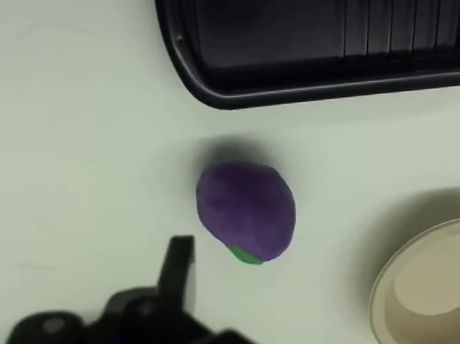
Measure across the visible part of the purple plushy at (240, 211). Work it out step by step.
Actual span ≈ 7.0 cm
Edges: (199, 215), (294, 208)
Apparent span = sqrt((294 - 199)^2 + (215 - 208)^2) = 95 px
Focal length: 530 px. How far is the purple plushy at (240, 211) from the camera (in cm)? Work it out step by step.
Depth = focal length * actual span / apparent span = 530 * 7.0 / 95 = 39.1 cm
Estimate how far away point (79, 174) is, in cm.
41.7
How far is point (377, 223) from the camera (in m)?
0.466
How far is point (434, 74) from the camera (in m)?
0.386
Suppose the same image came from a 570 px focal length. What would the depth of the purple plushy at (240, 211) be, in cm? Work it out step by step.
Depth = focal length * actual span / apparent span = 570 * 7.0 / 95 = 42.0 cm
